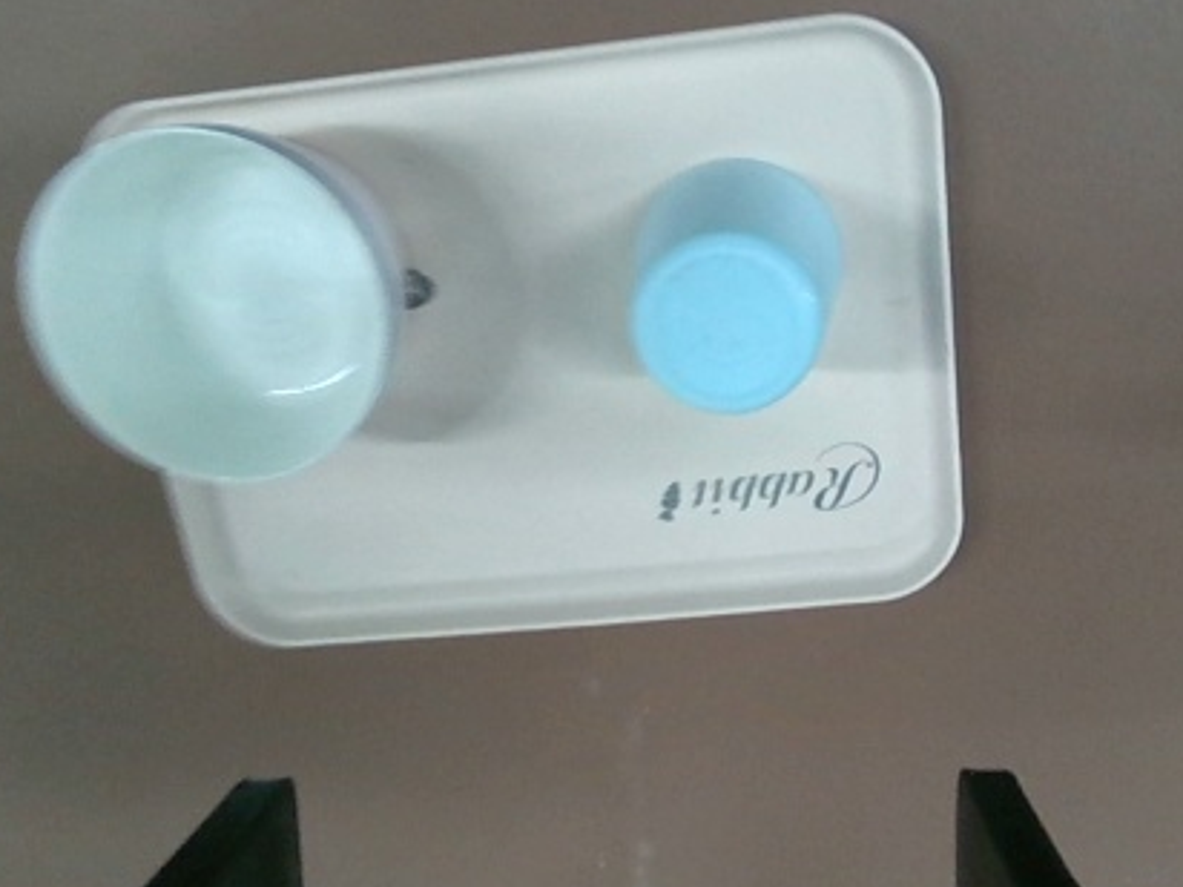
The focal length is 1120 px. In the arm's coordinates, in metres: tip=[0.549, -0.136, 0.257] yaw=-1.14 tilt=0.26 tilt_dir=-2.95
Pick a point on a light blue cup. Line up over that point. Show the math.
Light blue cup: at (736, 239)
Going straight down, the gripper lands at: (704, 382)
Gap right in the picture: about 0.010 m
Gap up in the picture: about 0.044 m
Picture right, in the arm's axes = (cos(yaw), sin(yaw)) = (cos(-1.14), sin(-1.14)) = (0.418, -0.909)
Picture up, in the arm's axes = (-sin(yaw), cos(yaw)) = (0.909, 0.418)
Move = gap right * picture right + gap up * picture up = 0.010 * (0.418, -0.909) + 0.044 * (0.909, 0.418) = (0.044, 0.009) m
Target = tip + move = (0.549, -0.136) + (0.044, 0.009) = (0.593, -0.127) m
Distance to move = sqrt(0.044^2 + 0.009^2) = 0.045 m
Lined up before the move (within 0.02 m)? 0.045 >= 0.02, so no
